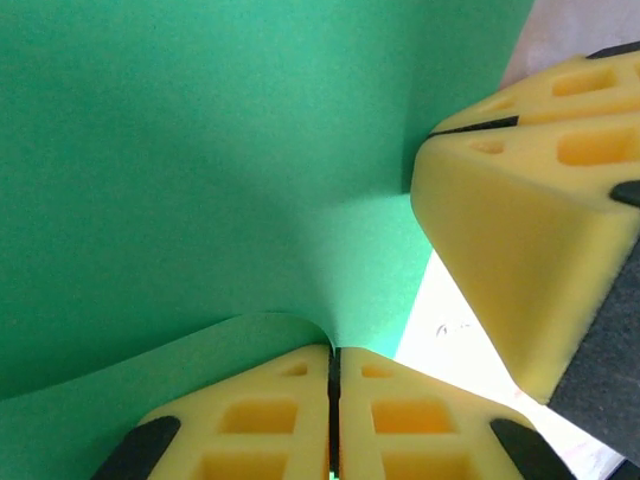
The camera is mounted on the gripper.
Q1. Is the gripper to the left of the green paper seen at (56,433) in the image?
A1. no

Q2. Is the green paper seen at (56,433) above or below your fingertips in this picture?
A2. below

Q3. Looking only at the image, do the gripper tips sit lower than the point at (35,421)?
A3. no

